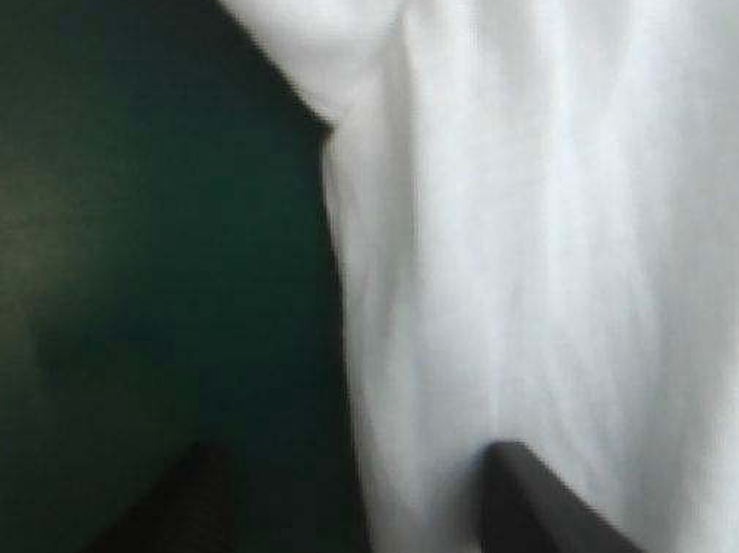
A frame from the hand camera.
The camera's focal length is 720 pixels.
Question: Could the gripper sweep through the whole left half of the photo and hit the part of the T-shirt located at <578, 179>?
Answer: No

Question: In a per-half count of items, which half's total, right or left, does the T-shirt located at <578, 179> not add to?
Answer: Left

